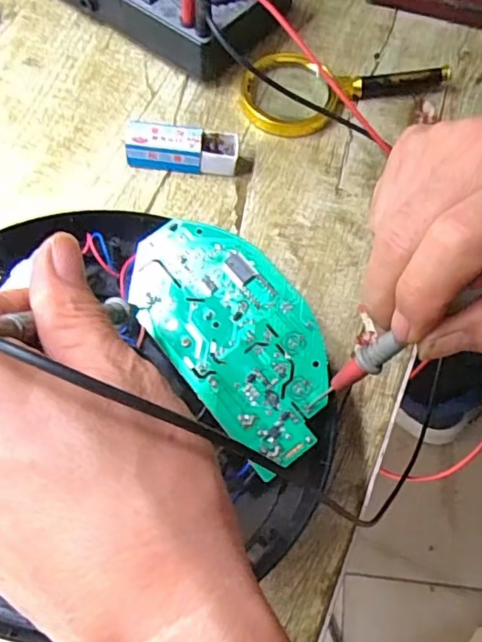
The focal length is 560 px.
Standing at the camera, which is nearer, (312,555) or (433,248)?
(433,248)

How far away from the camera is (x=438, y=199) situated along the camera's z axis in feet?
0.69

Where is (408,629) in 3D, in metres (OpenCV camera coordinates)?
(0.212, 0.392, 0.685)

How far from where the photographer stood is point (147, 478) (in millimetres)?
139

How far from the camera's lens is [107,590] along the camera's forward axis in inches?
5.12

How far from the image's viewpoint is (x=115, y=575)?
13.0cm

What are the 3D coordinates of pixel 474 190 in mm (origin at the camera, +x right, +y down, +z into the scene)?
(84, -47, 204)

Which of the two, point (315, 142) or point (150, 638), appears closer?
point (150, 638)

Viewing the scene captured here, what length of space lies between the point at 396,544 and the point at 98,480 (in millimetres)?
702

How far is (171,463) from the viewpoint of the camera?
0.15 meters

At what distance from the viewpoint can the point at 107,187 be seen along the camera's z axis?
37.6cm

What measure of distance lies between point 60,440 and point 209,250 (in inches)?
7.34

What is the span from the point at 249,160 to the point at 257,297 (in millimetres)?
137

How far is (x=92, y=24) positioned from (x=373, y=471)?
381 mm

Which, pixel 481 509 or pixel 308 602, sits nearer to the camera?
pixel 308 602

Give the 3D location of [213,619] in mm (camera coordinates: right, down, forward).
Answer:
(-7, 70, 128)

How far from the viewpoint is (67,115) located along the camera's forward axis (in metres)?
0.40

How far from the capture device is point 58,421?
0.462ft

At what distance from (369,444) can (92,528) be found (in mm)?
210

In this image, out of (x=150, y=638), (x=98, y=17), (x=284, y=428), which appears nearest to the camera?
(x=150, y=638)

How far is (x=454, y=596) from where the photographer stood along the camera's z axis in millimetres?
712

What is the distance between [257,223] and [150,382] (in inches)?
8.77

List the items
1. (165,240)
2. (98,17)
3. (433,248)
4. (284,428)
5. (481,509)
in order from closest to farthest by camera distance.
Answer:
(433,248) < (284,428) < (165,240) < (98,17) < (481,509)
